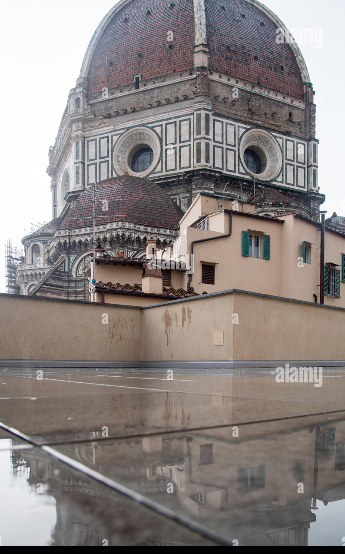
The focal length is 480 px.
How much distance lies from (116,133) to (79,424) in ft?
95.0

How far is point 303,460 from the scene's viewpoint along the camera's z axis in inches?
31.3

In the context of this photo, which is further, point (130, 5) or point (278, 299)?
point (130, 5)

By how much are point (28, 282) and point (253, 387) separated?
27.2 m

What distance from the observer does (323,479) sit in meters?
0.70

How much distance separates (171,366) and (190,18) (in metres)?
29.5

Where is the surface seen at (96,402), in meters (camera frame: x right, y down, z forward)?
(-0.28, 0.46, 1.76)

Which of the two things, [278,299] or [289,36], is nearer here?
[278,299]

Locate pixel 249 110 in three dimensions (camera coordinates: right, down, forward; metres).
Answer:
(4.64, -10.04, 28.88)

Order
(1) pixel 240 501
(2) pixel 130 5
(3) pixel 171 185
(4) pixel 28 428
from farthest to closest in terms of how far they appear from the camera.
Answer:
(2) pixel 130 5 → (3) pixel 171 185 → (4) pixel 28 428 → (1) pixel 240 501

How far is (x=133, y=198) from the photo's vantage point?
23.3 meters

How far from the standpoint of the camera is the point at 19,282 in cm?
2923

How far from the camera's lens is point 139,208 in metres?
23.0

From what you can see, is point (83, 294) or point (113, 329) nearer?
point (113, 329)

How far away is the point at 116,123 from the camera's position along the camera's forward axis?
94.4 feet

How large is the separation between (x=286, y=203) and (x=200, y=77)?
9223 millimetres

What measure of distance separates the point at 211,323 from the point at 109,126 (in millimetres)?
24302

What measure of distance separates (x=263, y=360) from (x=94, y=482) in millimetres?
6296

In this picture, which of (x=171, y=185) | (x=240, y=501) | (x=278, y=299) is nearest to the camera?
(x=240, y=501)

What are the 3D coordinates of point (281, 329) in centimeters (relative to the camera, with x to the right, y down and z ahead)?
(163, 79, 713)

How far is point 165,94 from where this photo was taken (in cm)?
2831

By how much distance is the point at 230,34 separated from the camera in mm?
31070

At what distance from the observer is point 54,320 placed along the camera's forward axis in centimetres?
766
